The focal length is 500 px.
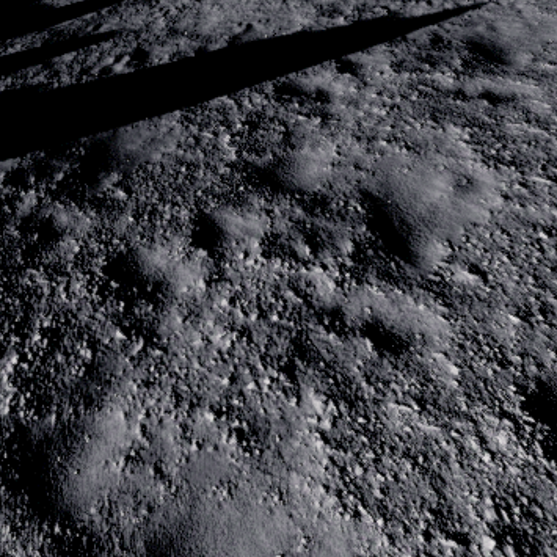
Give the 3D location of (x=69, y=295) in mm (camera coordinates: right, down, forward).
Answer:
(-2226, 188, 5107)

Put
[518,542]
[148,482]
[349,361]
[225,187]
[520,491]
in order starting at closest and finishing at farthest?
[518,542] < [520,491] < [148,482] < [349,361] < [225,187]

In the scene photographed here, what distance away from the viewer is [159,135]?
7.27m

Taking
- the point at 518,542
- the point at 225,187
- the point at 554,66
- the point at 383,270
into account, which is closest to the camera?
the point at 518,542

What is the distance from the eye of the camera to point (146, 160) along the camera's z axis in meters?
6.80

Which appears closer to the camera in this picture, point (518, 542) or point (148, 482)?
point (518, 542)

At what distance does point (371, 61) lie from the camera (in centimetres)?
805

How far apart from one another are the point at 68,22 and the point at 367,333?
37.7 feet

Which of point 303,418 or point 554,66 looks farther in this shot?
point 554,66

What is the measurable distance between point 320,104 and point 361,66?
3.90 ft

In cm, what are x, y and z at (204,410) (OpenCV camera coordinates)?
(-62, 109, 403)

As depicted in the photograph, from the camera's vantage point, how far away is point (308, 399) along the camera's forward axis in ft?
13.2

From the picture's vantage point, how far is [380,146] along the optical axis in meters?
6.39

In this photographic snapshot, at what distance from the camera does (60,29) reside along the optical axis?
1151 centimetres

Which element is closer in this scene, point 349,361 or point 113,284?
point 349,361

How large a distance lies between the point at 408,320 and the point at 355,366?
658 millimetres

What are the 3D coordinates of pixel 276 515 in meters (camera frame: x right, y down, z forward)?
(-0.02, 1.64, 3.41)

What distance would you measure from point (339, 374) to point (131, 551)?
2055 mm

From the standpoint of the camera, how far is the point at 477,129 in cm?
638

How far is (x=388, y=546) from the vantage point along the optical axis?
322 centimetres

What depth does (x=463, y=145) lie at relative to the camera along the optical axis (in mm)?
6189

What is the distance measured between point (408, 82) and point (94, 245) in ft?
16.1

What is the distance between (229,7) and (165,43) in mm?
1902
